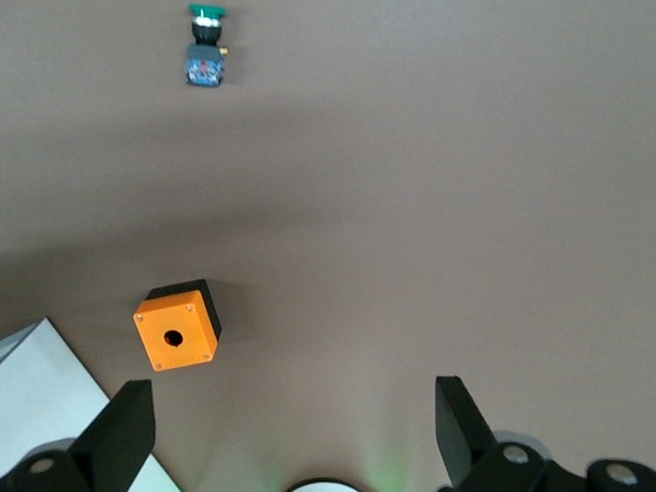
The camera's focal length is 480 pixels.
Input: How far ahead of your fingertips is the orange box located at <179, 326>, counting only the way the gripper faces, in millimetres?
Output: 368 mm.
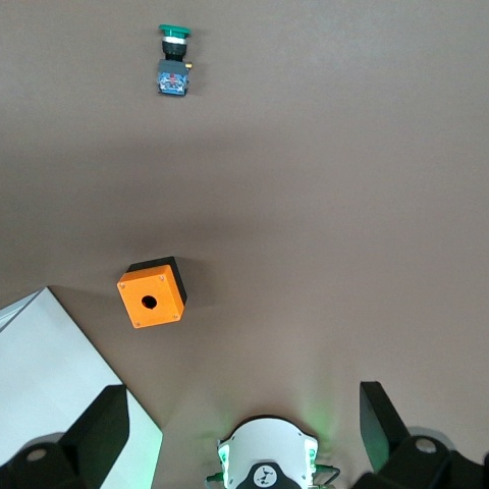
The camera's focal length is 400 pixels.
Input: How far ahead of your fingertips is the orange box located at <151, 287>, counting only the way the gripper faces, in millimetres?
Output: 390 mm.
